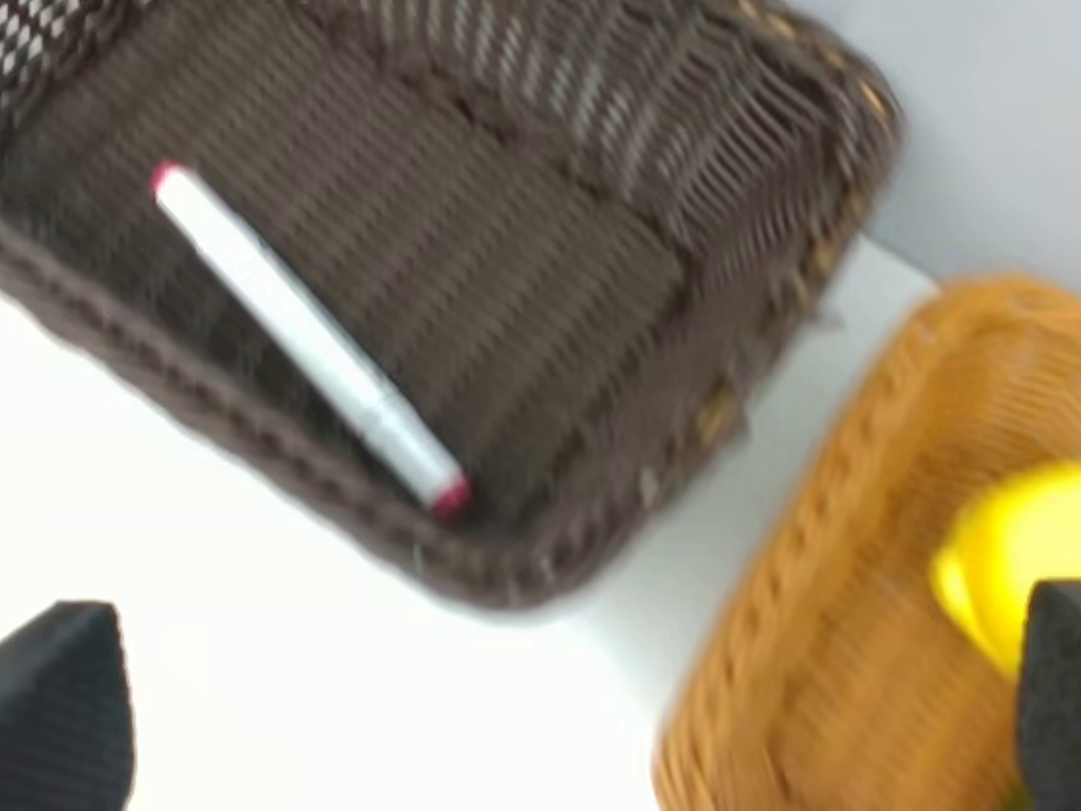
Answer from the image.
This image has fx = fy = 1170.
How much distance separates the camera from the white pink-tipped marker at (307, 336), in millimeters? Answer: About 391 mm.
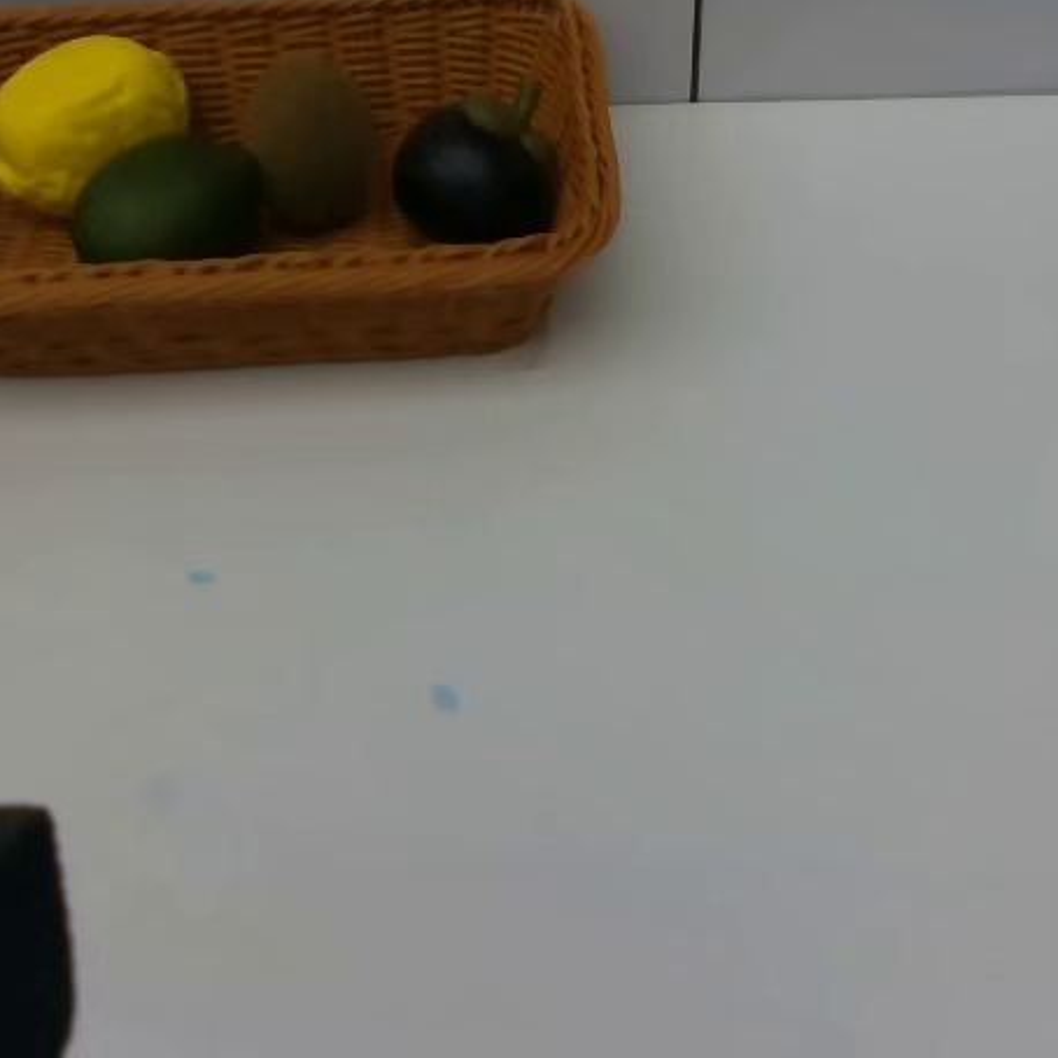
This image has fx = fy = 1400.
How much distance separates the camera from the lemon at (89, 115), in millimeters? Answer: About 567 mm.
